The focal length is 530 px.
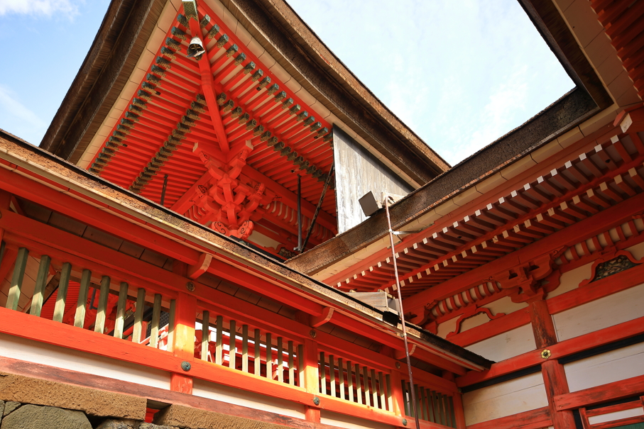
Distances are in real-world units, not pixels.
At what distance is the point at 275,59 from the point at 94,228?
14.5 feet

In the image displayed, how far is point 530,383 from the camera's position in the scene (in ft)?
21.0

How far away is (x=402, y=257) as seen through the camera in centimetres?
713

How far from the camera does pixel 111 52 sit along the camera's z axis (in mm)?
7755

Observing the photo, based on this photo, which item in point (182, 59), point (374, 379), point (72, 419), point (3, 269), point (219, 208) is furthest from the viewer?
point (219, 208)

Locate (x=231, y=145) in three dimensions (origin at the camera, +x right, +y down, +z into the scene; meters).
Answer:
(-1.49, -1.14, 8.70)

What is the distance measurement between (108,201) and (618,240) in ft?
18.3

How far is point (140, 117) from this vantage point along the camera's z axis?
26.7ft

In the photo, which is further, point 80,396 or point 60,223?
point 60,223

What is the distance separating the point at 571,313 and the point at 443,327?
1839 mm

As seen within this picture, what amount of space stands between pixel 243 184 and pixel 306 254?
1675 mm

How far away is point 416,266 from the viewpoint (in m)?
7.23

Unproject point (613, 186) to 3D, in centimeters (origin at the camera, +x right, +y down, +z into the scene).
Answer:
(320, -31, 590)

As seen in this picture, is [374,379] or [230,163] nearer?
[374,379]

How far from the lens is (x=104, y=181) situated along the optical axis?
376 cm

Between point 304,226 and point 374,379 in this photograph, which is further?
point 304,226

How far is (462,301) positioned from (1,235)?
577cm

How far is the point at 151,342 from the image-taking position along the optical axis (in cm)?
385

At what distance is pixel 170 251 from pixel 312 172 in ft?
17.3

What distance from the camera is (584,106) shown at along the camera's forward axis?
583 cm

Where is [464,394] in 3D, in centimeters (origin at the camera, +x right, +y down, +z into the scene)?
(185, 236, 697)

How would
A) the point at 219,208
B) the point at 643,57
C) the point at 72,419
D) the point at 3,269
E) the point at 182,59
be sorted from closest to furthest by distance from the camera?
1. the point at 72,419
2. the point at 3,269
3. the point at 643,57
4. the point at 182,59
5. the point at 219,208

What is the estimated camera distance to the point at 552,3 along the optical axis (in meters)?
4.46
